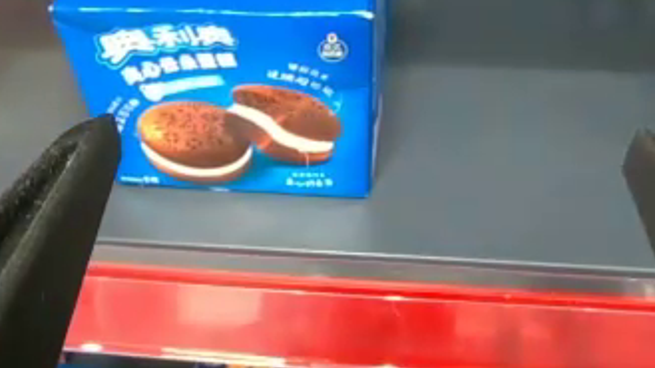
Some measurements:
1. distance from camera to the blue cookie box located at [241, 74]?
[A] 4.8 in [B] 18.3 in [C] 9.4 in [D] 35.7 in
C
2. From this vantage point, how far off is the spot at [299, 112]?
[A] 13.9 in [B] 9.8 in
B
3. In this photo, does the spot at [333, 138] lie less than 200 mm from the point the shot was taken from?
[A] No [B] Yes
A
